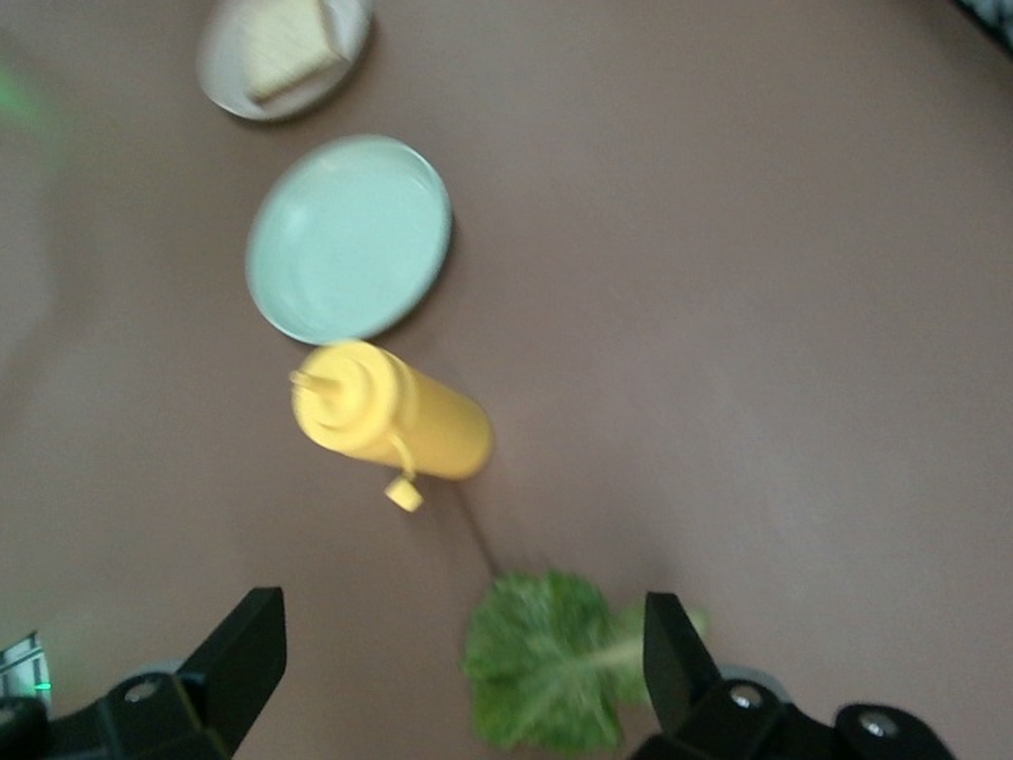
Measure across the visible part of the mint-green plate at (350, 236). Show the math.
Actual span ≈ 19.8 cm
Edge pixels: (269, 320), (426, 163)
Apparent span = √((426 − 269)² + (320 − 163)²) = 222 px
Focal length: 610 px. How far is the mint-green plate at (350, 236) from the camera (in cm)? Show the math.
Distance = focal length × actual span / apparent span = 610 × 19.8 / 222 = 54.4 cm
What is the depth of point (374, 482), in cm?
49.5
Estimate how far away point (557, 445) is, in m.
0.457
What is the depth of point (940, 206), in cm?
41.9
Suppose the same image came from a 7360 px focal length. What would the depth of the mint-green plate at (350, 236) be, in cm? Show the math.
Distance = focal length × actual span / apparent span = 7360 × 19.8 / 222 = 656.4 cm
